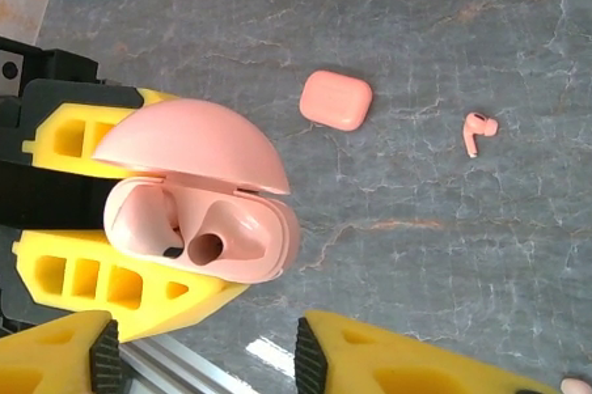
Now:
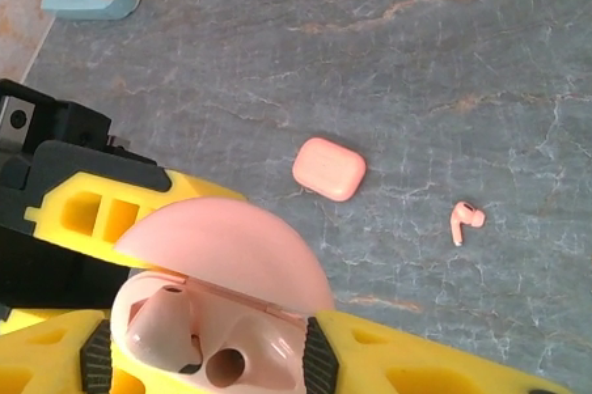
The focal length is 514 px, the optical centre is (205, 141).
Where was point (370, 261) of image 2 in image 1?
[386, 185]
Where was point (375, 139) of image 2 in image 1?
[379, 63]
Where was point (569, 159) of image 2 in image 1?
[579, 52]
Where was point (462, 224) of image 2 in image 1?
[476, 135]
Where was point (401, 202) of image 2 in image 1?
[411, 122]
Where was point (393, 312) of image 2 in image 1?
[415, 232]
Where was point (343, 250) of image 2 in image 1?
[359, 179]
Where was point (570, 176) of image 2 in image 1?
[582, 69]
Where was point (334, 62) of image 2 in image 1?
out of view
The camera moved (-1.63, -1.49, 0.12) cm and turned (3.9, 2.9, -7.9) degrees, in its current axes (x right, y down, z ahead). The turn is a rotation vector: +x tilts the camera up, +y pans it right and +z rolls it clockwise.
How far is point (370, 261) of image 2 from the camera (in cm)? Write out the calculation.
In image 1: (386, 185)
Lens distortion: small
With the camera's turn undone = (386, 185) rotated by (-3.9, -2.9, 7.9) degrees = (349, 242)
Disparity in x = 349 − 370 = -21 px
Pixels from centre = 349 − 205 = 144 px
Depth = (focal length × move right − pixels from centre × move ahead) ÷ disparity = (514 × (-1.63) − 144 × 0.12) ÷ (-21) = (-837.82 − 17.28) ÷ (-21) = -855.1 ÷ (-21) = 40.7 cm
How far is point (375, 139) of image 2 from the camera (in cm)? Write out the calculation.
In image 1: (379, 63)
Lens distortion: small
With the camera's turn undone = (379, 63) rotated by (-3.9, -2.9, 7.9) degrees = (356, 122)
Disparity in x = 356 − 375 = -19 px
Pixels from centre = 356 − 205 = 151 px
Depth = (focal length × move right − pixels from centre × move ahead) ÷ disparity = (514 × (-1.63) − 151 × 0.12) ÷ (-19) = (-837.82 − 18.12) ÷ (-19) = -855.94 ÷ (-19) = 45.0 cm
